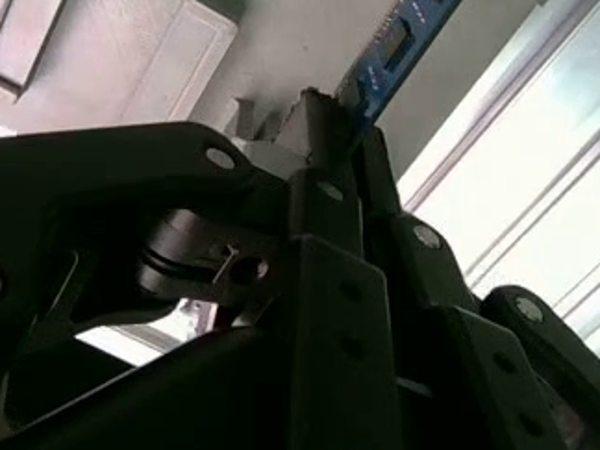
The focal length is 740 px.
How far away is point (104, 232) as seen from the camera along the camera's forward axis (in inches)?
4.00

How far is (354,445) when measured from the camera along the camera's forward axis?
0.074 metres

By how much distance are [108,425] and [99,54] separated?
17.4 cm

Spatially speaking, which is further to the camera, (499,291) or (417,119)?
(417,119)

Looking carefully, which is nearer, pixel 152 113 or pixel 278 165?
pixel 278 165

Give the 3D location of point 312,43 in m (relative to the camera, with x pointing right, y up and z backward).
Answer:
(0.004, 0.055, -0.221)

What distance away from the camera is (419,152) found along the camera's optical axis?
243 mm

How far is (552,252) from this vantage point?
0.271 metres

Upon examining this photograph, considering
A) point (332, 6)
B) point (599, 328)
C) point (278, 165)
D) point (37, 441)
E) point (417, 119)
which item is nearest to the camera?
point (37, 441)

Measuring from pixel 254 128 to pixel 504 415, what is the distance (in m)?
0.161

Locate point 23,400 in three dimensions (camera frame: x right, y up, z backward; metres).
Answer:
(-0.030, -0.019, -0.080)

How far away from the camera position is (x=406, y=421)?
0.093 meters

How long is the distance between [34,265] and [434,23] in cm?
9.7

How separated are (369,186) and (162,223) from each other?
0.046m

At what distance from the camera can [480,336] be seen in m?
0.101

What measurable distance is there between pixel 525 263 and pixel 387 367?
0.655ft

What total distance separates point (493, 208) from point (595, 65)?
59 millimetres

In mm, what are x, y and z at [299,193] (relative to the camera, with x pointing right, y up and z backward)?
(0, 5, -119)

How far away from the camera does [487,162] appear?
0.250 m

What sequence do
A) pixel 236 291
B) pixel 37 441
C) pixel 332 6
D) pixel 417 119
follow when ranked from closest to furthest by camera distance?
pixel 37 441, pixel 236 291, pixel 332 6, pixel 417 119

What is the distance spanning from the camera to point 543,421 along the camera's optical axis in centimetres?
9.0

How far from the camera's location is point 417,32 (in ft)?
0.489

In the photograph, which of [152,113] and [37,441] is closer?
[37,441]
